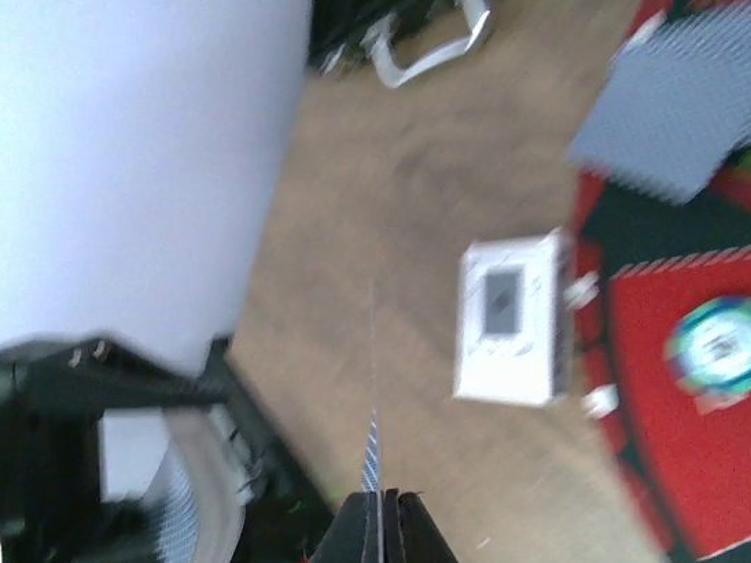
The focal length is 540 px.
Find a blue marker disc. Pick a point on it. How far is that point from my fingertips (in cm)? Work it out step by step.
Where the fingertips would meet: pixel (382, 522), depth ≈ 9.5 cm
Blue marker disc: pixel (728, 346), depth ≈ 22.3 cm
Ahead = object depth - fingertip depth = 22.3 - 9.5 = 12.8 cm
Right of the fingertips ≈ 14.8 cm
Down from the fingertips ≈ -2.7 cm
Distance = √(ahead² + right² + down²) = √(12.8² + 14.8² + (-2.7)²) = 19.8 cm
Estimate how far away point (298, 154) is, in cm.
55.7
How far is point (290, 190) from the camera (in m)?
0.566
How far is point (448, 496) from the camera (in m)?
0.360
